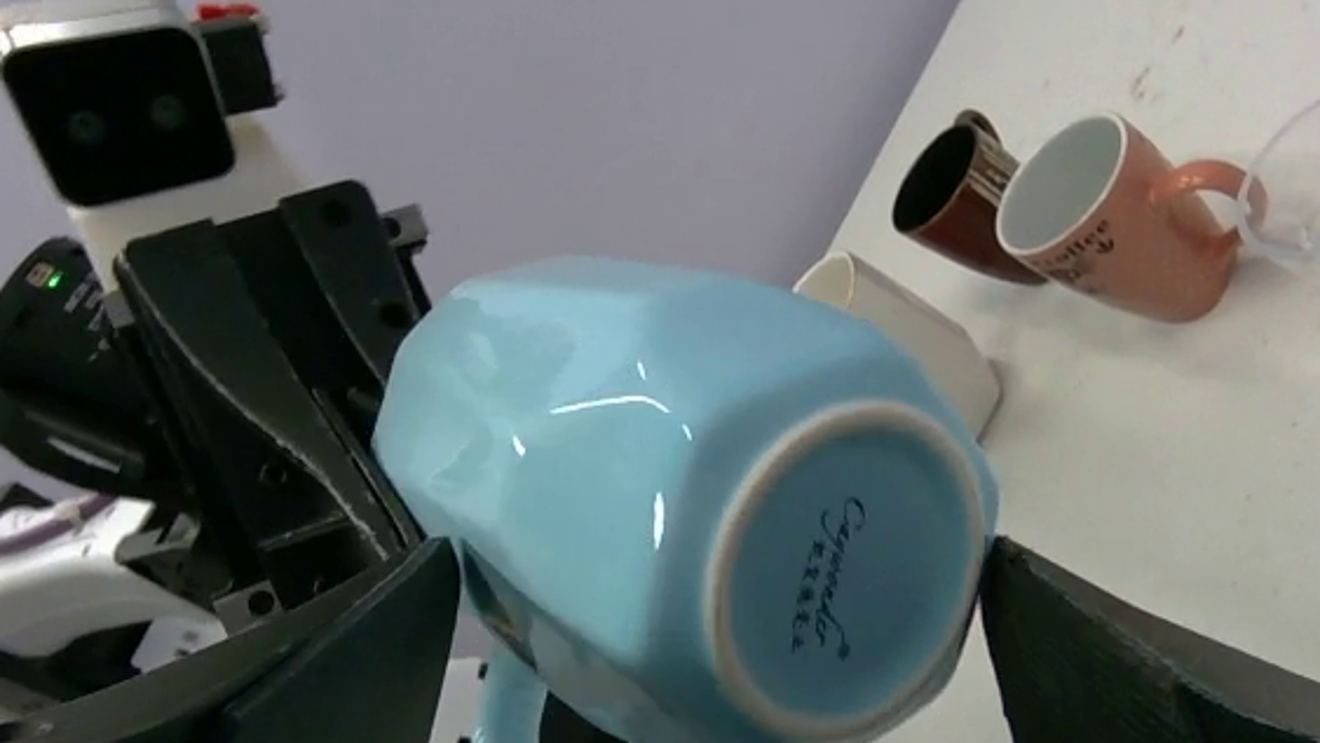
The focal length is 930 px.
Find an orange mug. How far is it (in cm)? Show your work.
Pixel: (1103, 214)
Edges: (1019, 171), (1233, 260)
Size in the image = √((1233 - 1019)² + (260 - 171)²) = 232 px
Real size ≈ 9.7 cm
Distance = focal length · real size / size in the image = 930 · 9.7 / 232 = 38.9 cm
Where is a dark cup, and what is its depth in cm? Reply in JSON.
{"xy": [950, 191], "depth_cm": 50.0}
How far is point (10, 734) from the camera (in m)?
0.069
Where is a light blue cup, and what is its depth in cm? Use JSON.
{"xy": [711, 500], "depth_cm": 10.8}
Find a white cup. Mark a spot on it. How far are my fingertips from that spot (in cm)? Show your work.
Where the fingertips would meet: pixel (713, 538), depth ≈ 14.9 cm
White cup: pixel (840, 282), depth ≈ 48.0 cm
Forward = object depth - fingertip depth = 48.0 - 14.9 = 33.1 cm
Right of the fingertips ≈ 6.3 cm
Down from the fingertips ≈ -9.3 cm
Distance = √(forward² + right² + down²) = √(33.1² + 6.3² + (-9.3)²) = 35.0 cm
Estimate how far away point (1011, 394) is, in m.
0.493
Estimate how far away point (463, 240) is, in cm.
75.9
